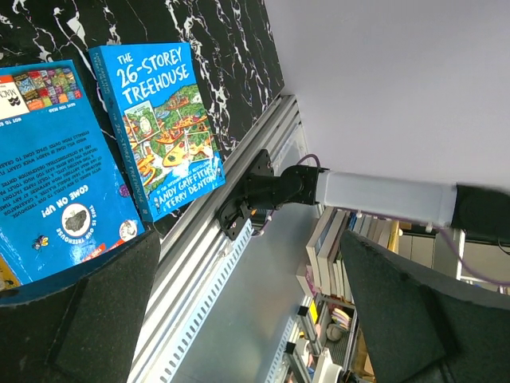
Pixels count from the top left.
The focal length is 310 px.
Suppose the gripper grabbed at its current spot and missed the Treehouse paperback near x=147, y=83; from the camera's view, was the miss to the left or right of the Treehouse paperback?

right

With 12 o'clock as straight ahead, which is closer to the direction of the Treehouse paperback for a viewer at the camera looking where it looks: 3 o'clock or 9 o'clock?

9 o'clock

